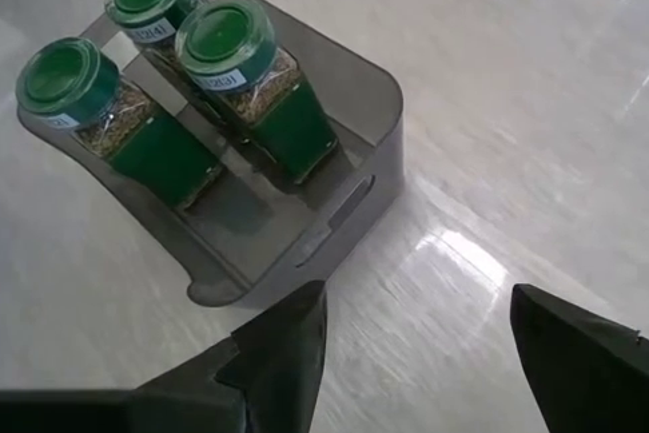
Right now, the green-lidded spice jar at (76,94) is 194 millimeters from the gripper tips.
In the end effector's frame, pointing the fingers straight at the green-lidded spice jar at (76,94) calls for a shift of 152 millimeters left and 43 millimeters up.
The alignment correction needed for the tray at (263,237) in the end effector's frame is 86 millimeters left and 52 millimeters down.
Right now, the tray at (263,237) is 197 millimeters from the gripper tips.
